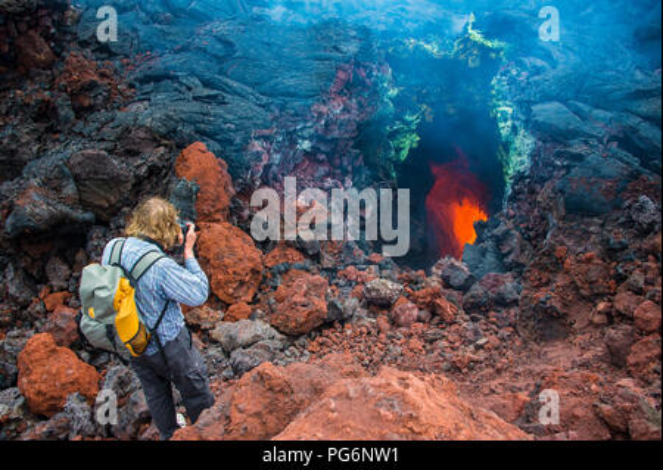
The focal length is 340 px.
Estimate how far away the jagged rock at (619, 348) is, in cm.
251.0
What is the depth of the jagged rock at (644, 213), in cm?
323.8
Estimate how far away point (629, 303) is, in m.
2.805
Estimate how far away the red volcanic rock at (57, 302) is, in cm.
487.9
